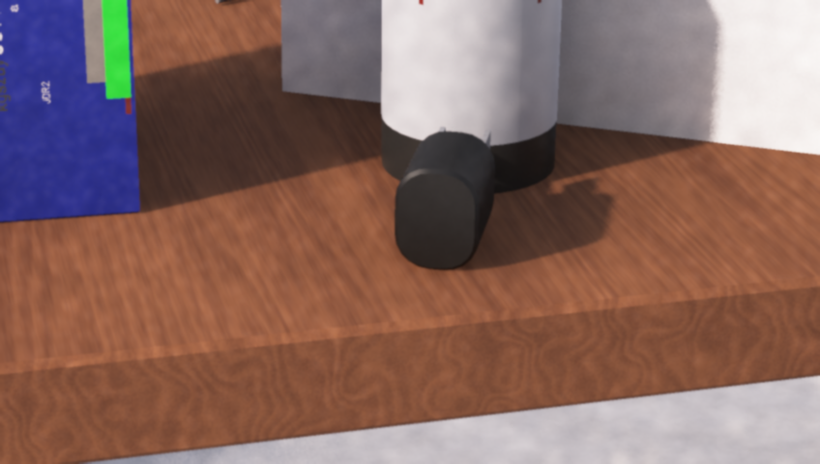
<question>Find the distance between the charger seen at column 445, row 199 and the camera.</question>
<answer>21.5 in.</answer>
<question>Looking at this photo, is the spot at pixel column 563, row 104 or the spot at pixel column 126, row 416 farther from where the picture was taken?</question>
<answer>The spot at pixel column 563, row 104.</answer>
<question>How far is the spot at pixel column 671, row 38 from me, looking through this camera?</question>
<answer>25.0 in.</answer>
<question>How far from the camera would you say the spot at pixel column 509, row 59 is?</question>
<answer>23.2 in.</answer>
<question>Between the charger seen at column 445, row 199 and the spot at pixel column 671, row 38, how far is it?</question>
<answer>4.8 in.</answer>
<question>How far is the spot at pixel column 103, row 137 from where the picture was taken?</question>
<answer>22.7 in.</answer>
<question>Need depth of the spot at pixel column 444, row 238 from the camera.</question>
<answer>21.7 in.</answer>
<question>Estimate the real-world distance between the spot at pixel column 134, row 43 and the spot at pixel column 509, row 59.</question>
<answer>7.2 in.</answer>
